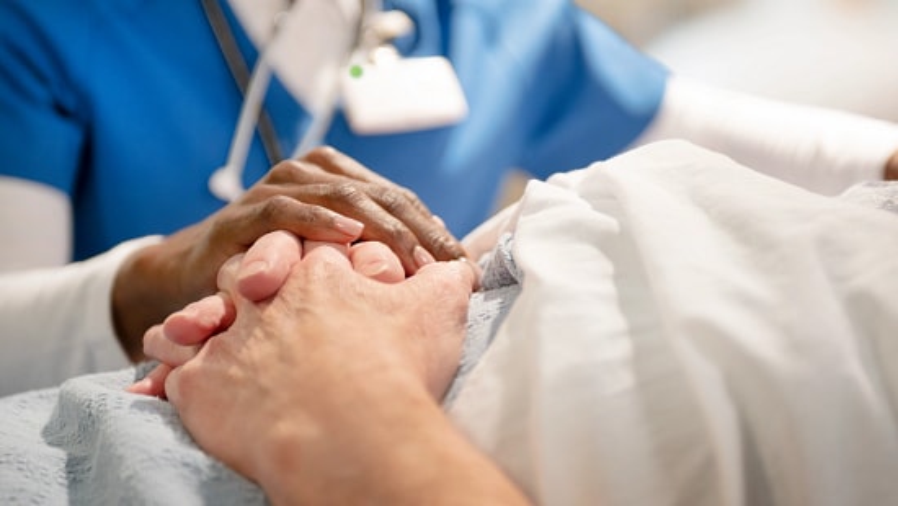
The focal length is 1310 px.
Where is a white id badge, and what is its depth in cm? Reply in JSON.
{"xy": [402, 95], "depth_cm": 92.2}
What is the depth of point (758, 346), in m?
0.479
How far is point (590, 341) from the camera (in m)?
0.498
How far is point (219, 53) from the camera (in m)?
0.891
